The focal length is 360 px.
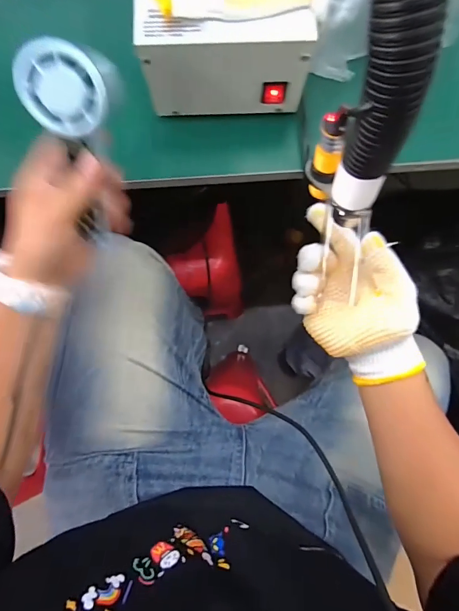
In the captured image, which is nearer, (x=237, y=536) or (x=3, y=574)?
(x=3, y=574)

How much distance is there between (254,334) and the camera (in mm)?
1102

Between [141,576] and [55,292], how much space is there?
22.5 centimetres

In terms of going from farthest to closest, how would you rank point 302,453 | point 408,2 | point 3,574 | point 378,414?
point 302,453 → point 378,414 → point 3,574 → point 408,2

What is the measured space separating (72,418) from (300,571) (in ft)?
0.891

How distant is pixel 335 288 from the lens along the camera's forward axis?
37.5cm

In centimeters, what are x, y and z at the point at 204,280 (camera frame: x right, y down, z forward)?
(-4.3, -4.4, 62.2)

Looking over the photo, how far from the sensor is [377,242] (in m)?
0.318

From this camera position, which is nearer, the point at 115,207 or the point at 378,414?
the point at 115,207

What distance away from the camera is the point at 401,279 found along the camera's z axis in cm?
32.9

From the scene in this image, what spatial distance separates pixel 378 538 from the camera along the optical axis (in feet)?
1.460

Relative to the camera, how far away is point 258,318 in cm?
110.0

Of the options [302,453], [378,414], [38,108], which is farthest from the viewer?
[302,453]

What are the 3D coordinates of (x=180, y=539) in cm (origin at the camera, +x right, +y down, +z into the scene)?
(-3.6, 17.1, 27.8)

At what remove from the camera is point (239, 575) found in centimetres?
26.9

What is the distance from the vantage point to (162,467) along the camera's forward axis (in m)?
0.419

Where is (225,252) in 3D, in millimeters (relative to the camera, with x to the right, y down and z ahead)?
(-8, -105, 698)

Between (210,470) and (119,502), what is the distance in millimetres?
102

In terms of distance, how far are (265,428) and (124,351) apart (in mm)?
233

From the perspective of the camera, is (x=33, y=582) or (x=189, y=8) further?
(x=189, y=8)

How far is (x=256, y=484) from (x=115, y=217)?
13.30 inches

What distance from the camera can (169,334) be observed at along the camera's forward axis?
457mm

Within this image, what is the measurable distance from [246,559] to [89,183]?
31.3cm
